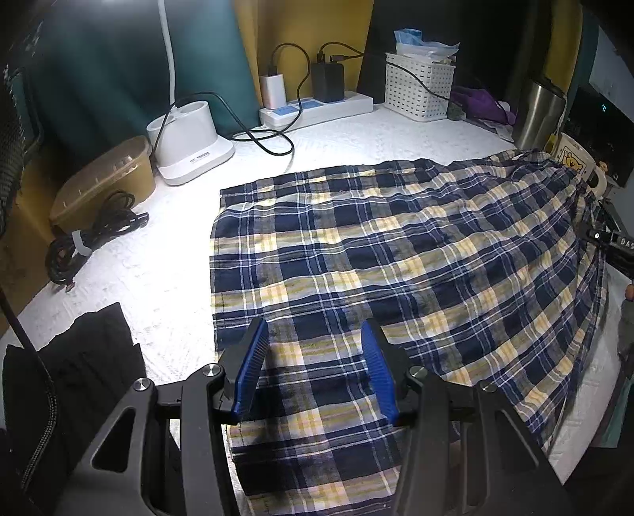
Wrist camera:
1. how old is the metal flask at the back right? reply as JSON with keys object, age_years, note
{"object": "metal flask", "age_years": null, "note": "can't tell age from a photo"}
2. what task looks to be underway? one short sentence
Robot grippers seem to be spreading out or folding a piece of fabric on a table.
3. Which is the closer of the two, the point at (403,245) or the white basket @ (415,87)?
The point at (403,245) is closer to the camera.
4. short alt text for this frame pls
Gripper over checked cloth on cluttered table
